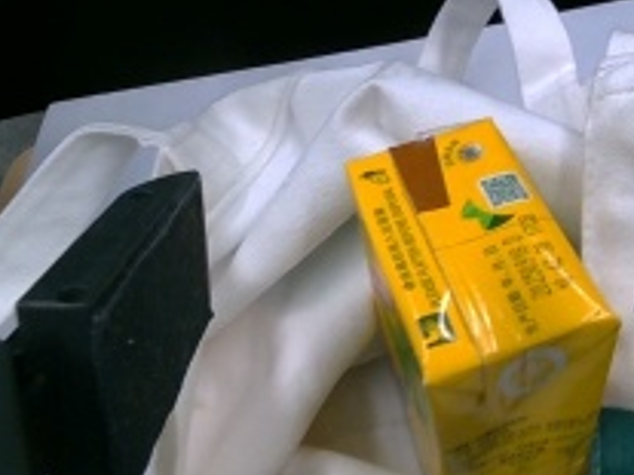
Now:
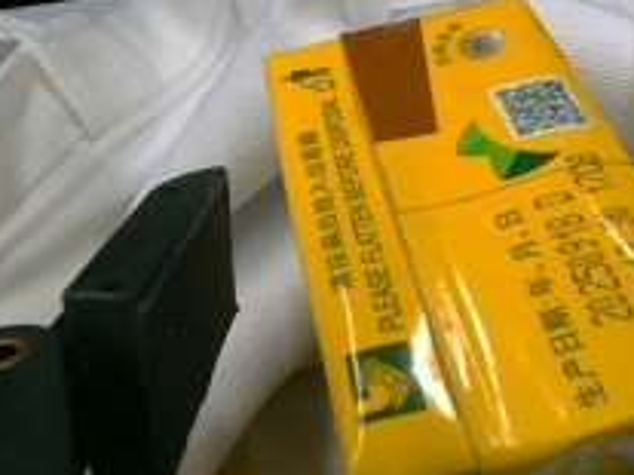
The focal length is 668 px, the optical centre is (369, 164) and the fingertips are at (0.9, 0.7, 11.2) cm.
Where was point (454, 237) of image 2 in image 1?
[464, 261]
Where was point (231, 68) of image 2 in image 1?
[304, 161]
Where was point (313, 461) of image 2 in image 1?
[364, 431]
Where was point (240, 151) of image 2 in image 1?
[314, 215]
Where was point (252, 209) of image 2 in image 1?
[318, 254]
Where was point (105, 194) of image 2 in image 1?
[217, 247]
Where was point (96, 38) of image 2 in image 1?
[199, 139]
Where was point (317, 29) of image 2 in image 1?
[362, 134]
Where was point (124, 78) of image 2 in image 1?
[219, 165]
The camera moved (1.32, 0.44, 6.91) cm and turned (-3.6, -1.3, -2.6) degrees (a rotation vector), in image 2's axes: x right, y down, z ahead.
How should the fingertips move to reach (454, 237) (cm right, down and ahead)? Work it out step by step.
Same point in image 1: (464, 261)
Lens distortion: small
Without the rotation = (464, 261) rotated by (3.6, 1.3, 2.6) degrees = (475, 223)
Parallax in x = 475 − 454 = 21 px
Pixels from centre = 475 − 369 = 106 px
Depth = (focal length × move right − pixels from centre × move ahead) ÷ parallax = (668 × 1.32 − 106 × 6.91) ÷ 21 = (881.76 − 732.46) ÷ 21 = 149.3 ÷ 21 = 7.1 cm
Right of the camera = (x − centre x) × depth ÷ focal length = (454 − 369) × 7.1 ÷ 668 = 0.9 cm
Down from the camera = (y − centre y) × depth ÷ focal length = (237 − 164) × 7.1 ÷ 668 = 0.8 cm
Offset = (right, down, depth) − fingertips = (0.9, 0.8, 7.1) − (0.9, 0.7, 11.2) = (0.0, 0.1, -4.1) cm
Between the fingers? maybe
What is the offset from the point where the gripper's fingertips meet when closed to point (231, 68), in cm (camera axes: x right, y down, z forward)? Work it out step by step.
Same point in image 1: (304, 161)
Lens distortion: small
Without the rotation = (304, 161) rotated by (3.6, 1.3, 2.6) degrees = (320, 116)
Parallax in x = 320 − 231 = 89 px
Pixels from centre = 320 − 369 = -49 px
Depth = (focal length × move right − pixels from centre × move ahead) ÷ parallax = (668 × 1.32 − (-49) × 6.91) ÷ 89 = (881.76 − (-338.59)) ÷ 89 = 1220.35 ÷ 89 = 13.7 cm
Right of the camera = (x − centre x) × depth ÷ focal length = (231 − 369) × 13.7 ÷ 668 = -2.8 cm
Down from the camera = (y − centre y) × depth ÷ focal length = (68 − 164) × 13.7 ÷ 668 = -2.0 cm
Offset = (right, down, depth) − fingertips = (-2.8, -2.0, 13.7) − (0.9, 0.7, 11.2) = (-3.7, -2.7, 2.5) cm
Between the fingers? no
